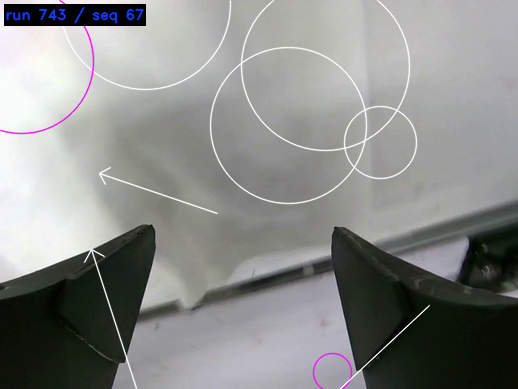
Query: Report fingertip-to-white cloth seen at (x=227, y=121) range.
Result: 5.5 centimeters
